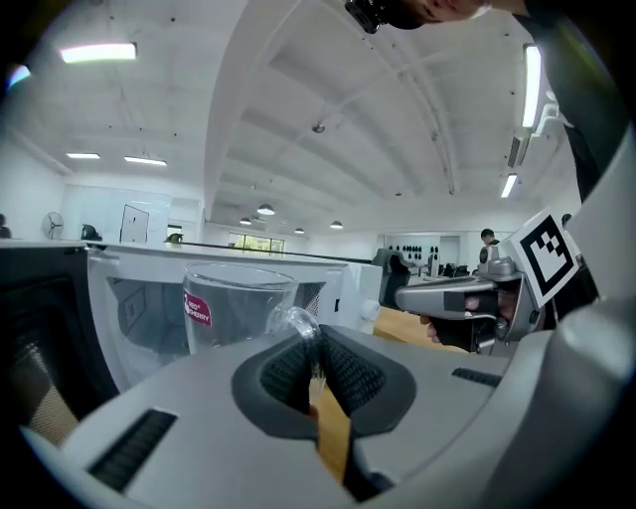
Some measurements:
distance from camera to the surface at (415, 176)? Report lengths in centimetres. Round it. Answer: approximately 418 centimetres
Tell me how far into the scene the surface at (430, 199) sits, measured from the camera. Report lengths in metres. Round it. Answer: approximately 5.46 metres
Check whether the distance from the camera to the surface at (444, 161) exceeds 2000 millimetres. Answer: yes
